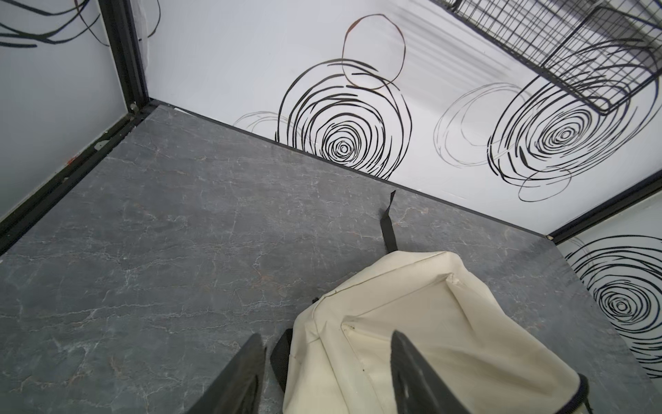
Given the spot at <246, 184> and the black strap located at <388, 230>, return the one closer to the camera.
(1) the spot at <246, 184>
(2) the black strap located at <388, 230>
(1) the spot at <246, 184>

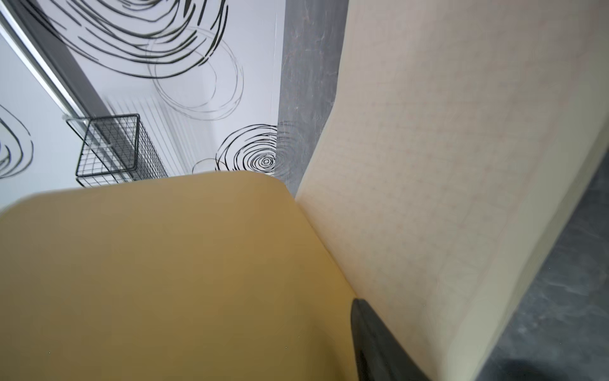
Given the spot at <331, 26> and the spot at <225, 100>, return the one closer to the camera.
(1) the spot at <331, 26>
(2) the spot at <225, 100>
(1) the spot at <331, 26>

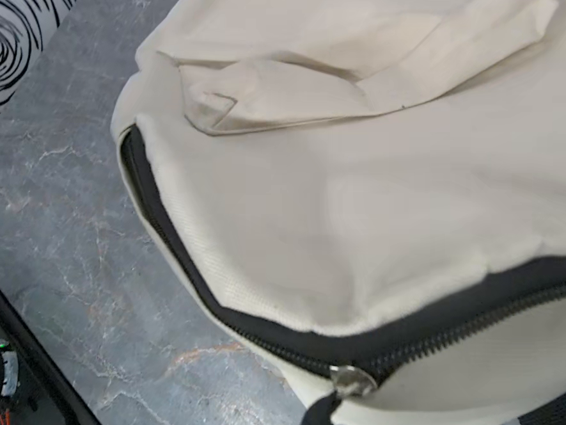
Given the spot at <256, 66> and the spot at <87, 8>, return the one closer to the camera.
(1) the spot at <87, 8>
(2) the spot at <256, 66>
(2) the spot at <256, 66>

